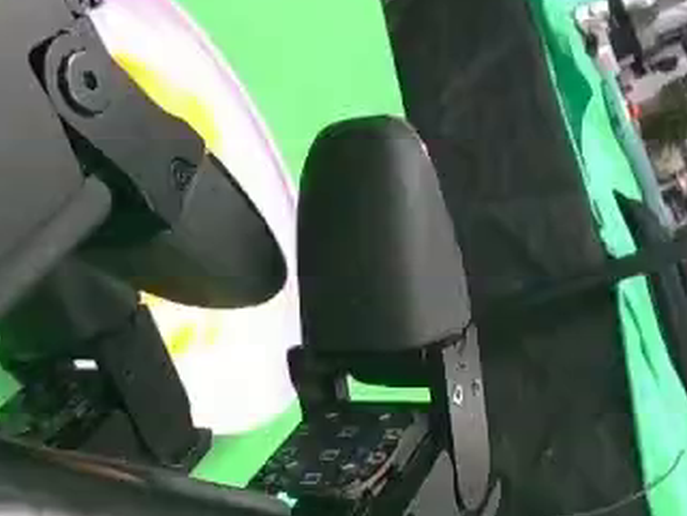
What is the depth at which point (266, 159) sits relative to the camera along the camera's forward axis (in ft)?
1.354

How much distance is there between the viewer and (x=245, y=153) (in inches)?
15.96

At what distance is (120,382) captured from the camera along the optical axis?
0.125m

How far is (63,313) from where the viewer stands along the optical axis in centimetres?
12.0

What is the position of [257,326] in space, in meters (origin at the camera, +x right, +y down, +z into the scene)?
(-0.035, 0.029, 0.348)

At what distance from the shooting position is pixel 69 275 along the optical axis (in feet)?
0.390

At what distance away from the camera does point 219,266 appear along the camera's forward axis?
0.121 meters

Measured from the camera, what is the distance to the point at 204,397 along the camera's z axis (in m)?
0.301

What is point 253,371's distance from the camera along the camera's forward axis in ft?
1.088

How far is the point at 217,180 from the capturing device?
12.1cm

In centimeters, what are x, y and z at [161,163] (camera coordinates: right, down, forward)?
(-2.3, -1.2, 10.7)

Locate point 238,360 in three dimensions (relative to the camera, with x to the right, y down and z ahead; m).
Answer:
(-0.041, 0.041, 0.329)
